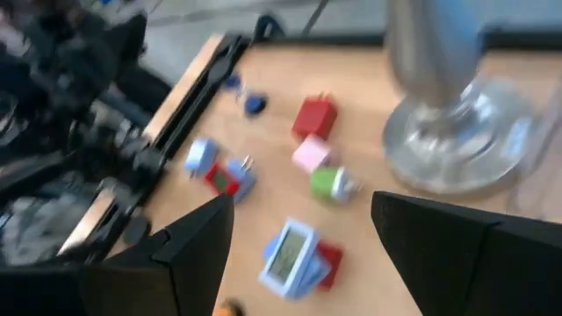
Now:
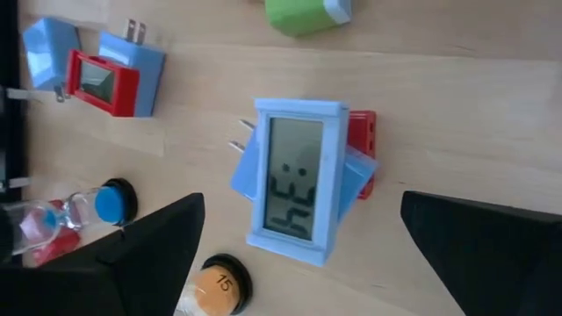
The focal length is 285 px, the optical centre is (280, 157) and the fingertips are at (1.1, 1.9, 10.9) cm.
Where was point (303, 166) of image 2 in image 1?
[293, 251]
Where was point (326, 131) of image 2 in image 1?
[306, 239]
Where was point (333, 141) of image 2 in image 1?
[307, 245]
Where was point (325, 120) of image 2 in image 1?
[308, 235]
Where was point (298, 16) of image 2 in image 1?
[322, 191]
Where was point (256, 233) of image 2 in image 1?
[264, 273]
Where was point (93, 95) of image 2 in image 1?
[212, 184]
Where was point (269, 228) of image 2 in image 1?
[270, 273]
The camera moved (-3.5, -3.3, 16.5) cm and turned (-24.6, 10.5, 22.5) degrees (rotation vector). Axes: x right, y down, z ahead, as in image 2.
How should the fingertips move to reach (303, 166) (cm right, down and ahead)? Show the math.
In image 1: (293, 251)
Lens distortion: small
With the camera's turn undone = (293, 251) rotated by (24.6, -10.5, -22.5) degrees = (252, 127)
Disparity in x = 252 − 303 = -51 px
Pixels from centre = 252 − 280 = -28 px
Depth = (focal length × move right − pixels from centre × move ahead) ÷ disparity = (285 × (-3.5) − (-28) × 16.5) ÷ (-51) = (-997.5 − (-462)) ÷ (-51) = -535.5 ÷ (-51) = 10.5 cm
Right of the camera = (x − centre x) × depth ÷ focal length = (303 − 280) × 10.5 ÷ 285 = 0.8 cm
Down from the camera = (y − centre y) × depth ÷ focal length = (166 − 157) × 10.5 ÷ 285 = 0.3 cm
Offset = (right, down, depth) − fingertips = (0.8, 0.3, 10.5) − (1.1, 1.9, 10.9) = (-0.3, -1.6, -0.4) cm
Between the fingers? maybe
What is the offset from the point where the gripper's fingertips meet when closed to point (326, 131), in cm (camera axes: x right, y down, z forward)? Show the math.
In image 1: (306, 239)
Lens distortion: small
With the camera's turn undone = (306, 239) rotated by (24.6, -10.5, -22.5) degrees = (259, 111)
Disparity in x = 259 − 326 = -67 px
Pixels from centre = 259 − 280 = -21 px
Depth = (focal length × move right − pixels from centre × move ahead) ÷ disparity = (285 × (-3.5) − (-21) × 16.5) ÷ (-67) = (-997.5 − (-346.5)) ÷ (-67) = -651 ÷ (-67) = 9.7 cm
Right of the camera = (x − centre x) × depth ÷ focal length = (326 − 280) × 9.7 ÷ 285 = 1.6 cm
Down from the camera = (y − centre y) × depth ÷ focal length = (131 − 157) × 9.7 ÷ 285 = -0.9 cm
Offset = (right, down, depth) − fingertips = (1.6, -0.9, 9.7) − (1.1, 1.9, 10.9) = (0.5, -2.8, -1.2) cm
Between the fingers? no
